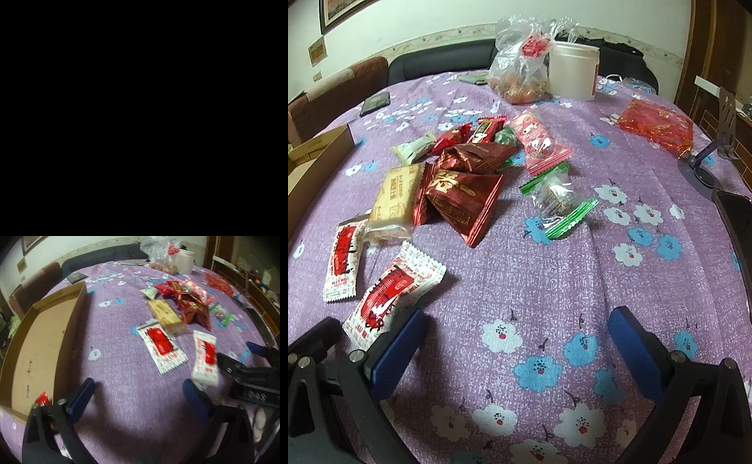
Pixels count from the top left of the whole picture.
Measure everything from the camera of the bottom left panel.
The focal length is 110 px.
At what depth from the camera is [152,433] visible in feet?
0.281

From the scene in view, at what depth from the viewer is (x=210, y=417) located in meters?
0.054

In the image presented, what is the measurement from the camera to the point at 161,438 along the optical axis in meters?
0.082

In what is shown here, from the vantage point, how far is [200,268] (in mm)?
389

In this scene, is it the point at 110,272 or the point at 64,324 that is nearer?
the point at 64,324

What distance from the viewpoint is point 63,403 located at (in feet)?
0.199

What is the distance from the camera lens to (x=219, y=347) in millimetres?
140

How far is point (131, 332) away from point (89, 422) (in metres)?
0.132

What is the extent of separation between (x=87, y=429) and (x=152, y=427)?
7.1cm

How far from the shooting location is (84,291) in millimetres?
200

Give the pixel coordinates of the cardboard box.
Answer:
(40, 345)

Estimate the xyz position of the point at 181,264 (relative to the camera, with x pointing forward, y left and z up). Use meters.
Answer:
(0.285, -0.162, 0.323)

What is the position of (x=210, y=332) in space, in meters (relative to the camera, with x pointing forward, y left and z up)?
(0.156, -0.124, 0.032)

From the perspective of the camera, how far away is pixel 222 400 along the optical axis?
0.314 ft

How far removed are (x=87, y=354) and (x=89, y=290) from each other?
219 millimetres

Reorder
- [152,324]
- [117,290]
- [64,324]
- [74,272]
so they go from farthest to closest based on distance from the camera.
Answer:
1. [74,272]
2. [117,290]
3. [64,324]
4. [152,324]

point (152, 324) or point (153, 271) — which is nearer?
point (152, 324)

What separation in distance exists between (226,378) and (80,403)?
6.94 inches
